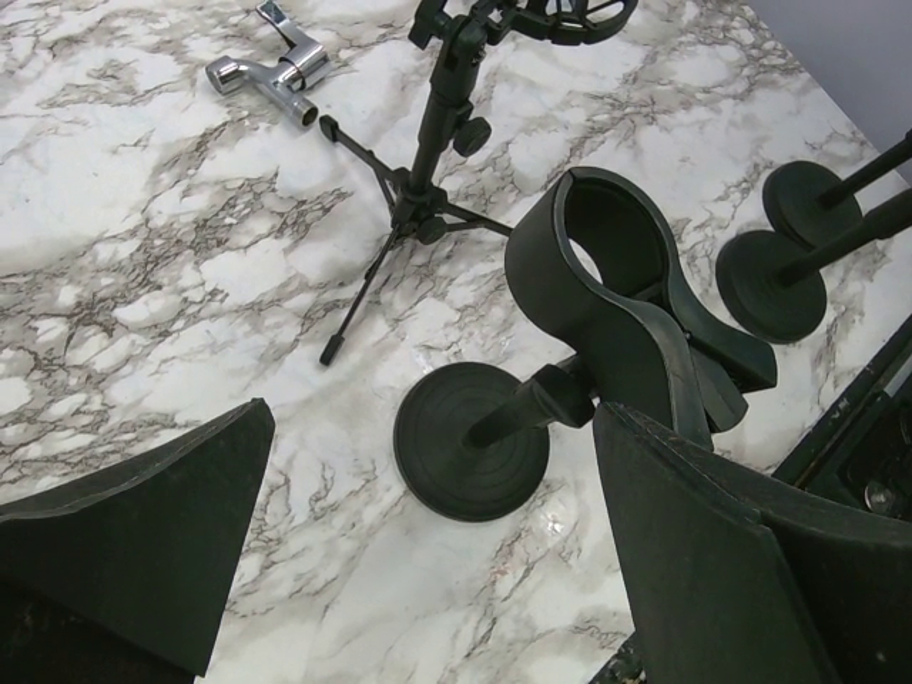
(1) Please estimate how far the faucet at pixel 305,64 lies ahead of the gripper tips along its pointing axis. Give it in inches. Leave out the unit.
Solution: 14.3
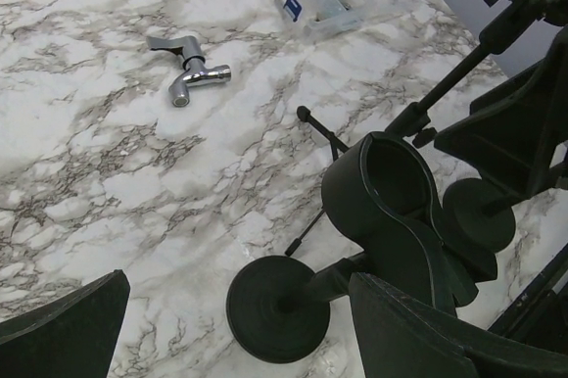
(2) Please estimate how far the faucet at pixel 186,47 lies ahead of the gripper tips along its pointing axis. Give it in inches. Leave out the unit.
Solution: 14.8
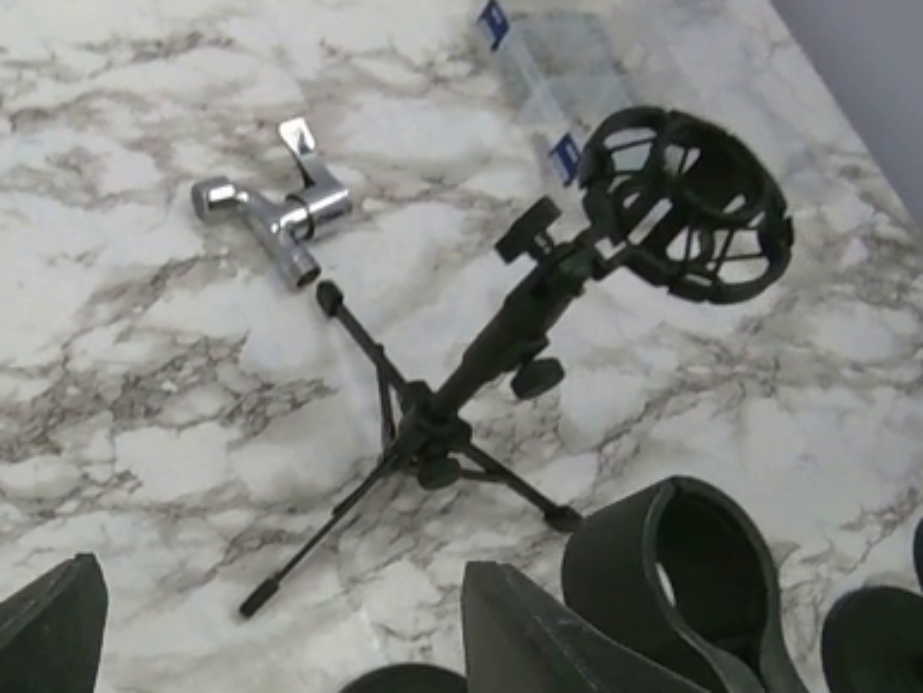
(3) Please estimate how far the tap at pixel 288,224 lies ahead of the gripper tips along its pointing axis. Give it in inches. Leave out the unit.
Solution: 14.4
